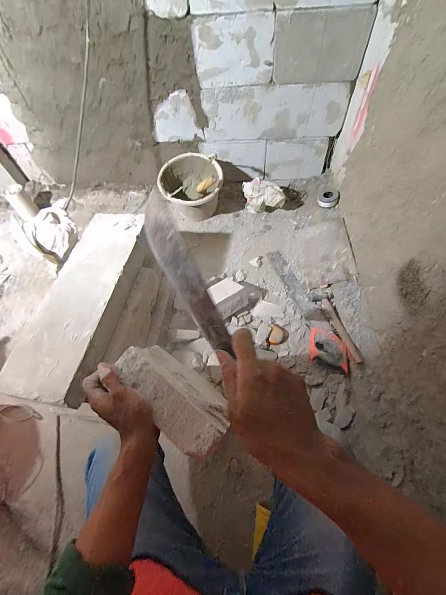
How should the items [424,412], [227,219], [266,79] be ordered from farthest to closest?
1. [227,219]
2. [266,79]
3. [424,412]

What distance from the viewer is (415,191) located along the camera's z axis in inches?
26.75

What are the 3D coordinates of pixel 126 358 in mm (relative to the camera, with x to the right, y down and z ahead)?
(-154, 97, 440)

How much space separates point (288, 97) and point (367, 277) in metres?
0.767

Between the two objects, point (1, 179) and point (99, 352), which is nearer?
point (99, 352)

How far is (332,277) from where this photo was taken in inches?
41.32

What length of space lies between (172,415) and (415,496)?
664 millimetres

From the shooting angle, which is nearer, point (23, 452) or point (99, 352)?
point (99, 352)

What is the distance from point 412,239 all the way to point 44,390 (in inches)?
37.33

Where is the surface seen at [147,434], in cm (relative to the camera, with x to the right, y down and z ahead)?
(-10.8, 19.7, 39.7)

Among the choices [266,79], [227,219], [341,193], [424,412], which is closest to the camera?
[424,412]

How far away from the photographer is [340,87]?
41.53 inches

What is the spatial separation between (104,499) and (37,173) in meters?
1.556

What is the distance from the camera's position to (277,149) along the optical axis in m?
1.263

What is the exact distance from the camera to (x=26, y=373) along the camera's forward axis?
643 millimetres

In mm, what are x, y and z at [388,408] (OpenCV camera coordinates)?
(463, 312, 776)

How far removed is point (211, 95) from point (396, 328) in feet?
3.528

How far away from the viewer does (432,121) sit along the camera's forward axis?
2.009ft

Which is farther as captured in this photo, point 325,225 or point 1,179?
point 1,179

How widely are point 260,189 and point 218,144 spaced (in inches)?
11.05

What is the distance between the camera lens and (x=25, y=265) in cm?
124.7

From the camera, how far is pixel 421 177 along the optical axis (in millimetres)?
655

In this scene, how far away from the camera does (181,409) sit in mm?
408
